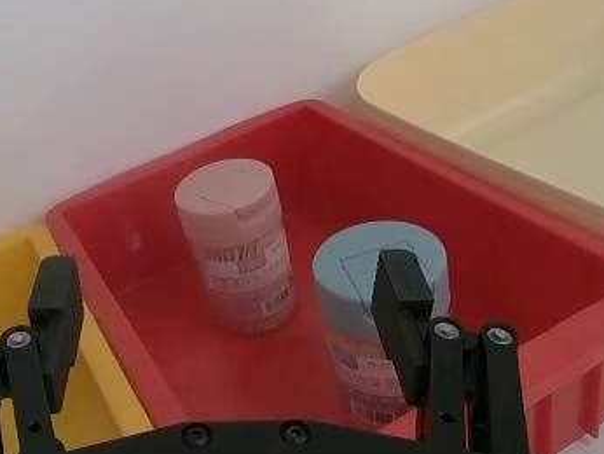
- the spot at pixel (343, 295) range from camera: 26.1 centimeters
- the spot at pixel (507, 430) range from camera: 14.0 centimeters
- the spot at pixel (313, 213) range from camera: 45.8 centimeters
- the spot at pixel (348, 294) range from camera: 26.0 centimeters
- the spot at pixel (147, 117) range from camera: 39.7 centimeters
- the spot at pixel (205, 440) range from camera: 11.6 centimeters
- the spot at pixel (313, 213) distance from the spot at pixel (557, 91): 23.8 centimeters
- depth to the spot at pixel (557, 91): 56.3 centimeters
